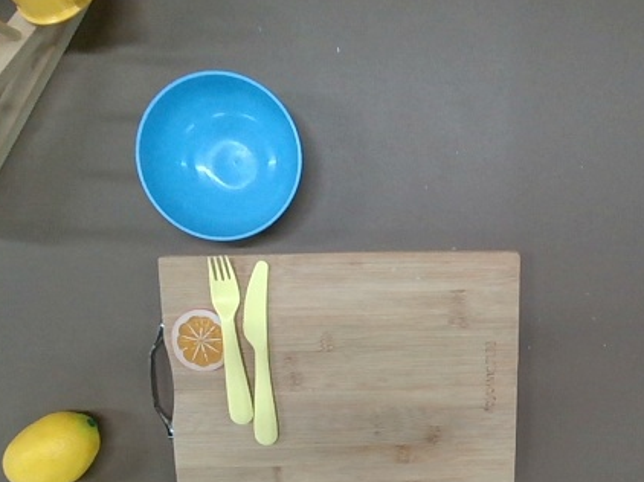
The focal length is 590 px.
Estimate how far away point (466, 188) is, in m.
0.54
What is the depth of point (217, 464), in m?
0.57
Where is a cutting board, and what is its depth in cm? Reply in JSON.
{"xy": [396, 345], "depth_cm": 55.2}
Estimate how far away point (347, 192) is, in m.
0.54
